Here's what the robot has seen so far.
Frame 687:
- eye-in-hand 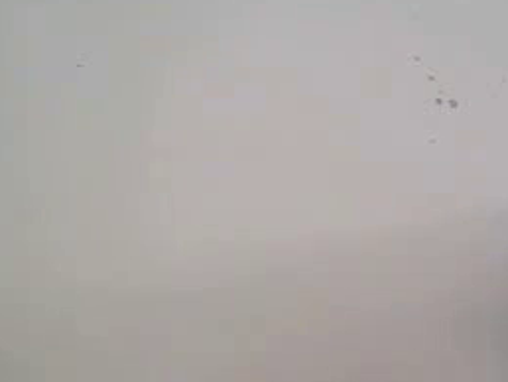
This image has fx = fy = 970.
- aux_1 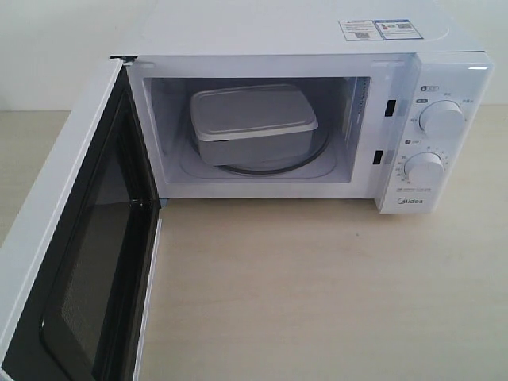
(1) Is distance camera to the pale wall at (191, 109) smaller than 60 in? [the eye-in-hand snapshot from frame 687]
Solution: yes
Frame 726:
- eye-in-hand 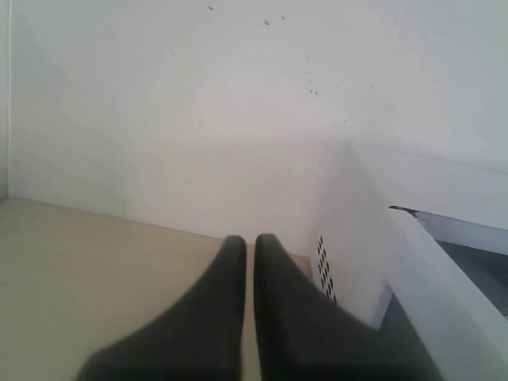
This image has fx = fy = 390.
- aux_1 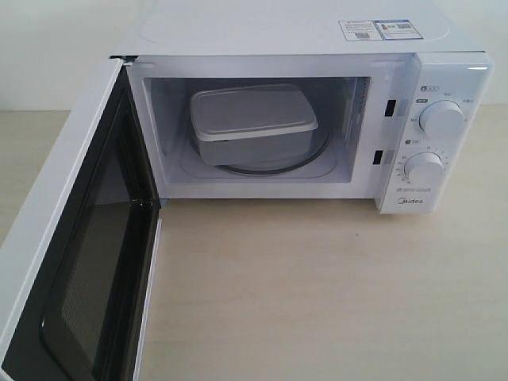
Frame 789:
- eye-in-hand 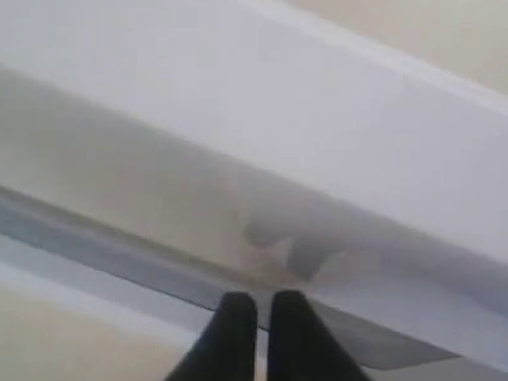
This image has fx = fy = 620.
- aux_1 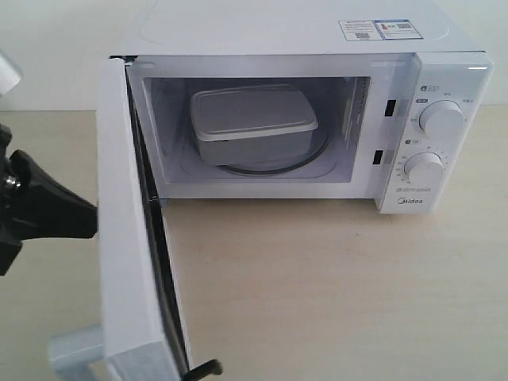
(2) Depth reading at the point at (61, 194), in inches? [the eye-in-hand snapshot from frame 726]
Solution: It's about 28.6 in away.
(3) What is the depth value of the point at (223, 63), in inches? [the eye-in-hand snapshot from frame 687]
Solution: 24.6 in.
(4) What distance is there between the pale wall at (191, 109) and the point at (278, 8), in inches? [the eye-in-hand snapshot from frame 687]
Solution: 3.3 in or so.
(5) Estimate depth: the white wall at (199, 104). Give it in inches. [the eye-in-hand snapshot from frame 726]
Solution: 25.8 in, roughly.
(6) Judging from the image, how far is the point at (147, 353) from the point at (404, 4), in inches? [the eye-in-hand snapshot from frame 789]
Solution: Straight line: 11.3 in.
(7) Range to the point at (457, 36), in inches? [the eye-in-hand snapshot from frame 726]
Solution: Depth: 23.7 in.
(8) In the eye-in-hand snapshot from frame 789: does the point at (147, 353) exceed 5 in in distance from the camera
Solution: yes
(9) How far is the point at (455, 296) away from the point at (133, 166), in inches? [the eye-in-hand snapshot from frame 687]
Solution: Estimated: 8.9 in.
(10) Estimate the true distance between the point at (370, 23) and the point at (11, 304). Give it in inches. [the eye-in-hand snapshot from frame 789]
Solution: Straight line: 11.1 in.
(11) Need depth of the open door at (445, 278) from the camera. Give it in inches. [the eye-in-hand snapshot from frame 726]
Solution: Looks like 11.4 in.
